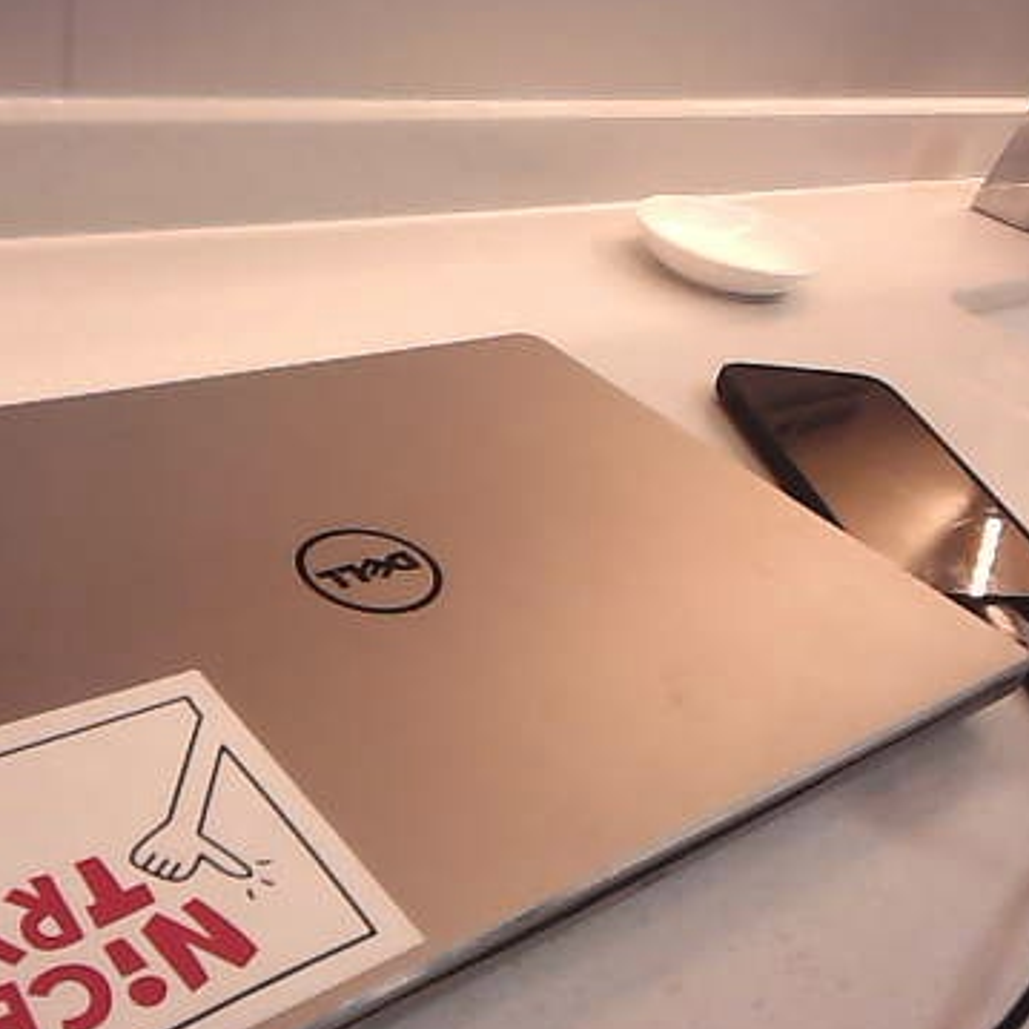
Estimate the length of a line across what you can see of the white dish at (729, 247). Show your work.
Actual size ≈ 9.3 cm
Edges: (639, 222), (816, 271)
Apparent size = √((816 - 639)² + (271 - 222)²) = 184 px
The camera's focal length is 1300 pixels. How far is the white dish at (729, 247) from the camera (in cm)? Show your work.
Depth = focal length × actual size / apparent size = 1300 × 9.3 / 184 = 65.7 cm
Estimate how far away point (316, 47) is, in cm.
59.4
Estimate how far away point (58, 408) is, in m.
0.392
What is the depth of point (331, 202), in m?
0.626
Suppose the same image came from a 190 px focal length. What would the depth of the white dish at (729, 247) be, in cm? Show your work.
Depth = focal length × actual size / apparent size = 190 × 9.3 / 184 = 9.6 cm
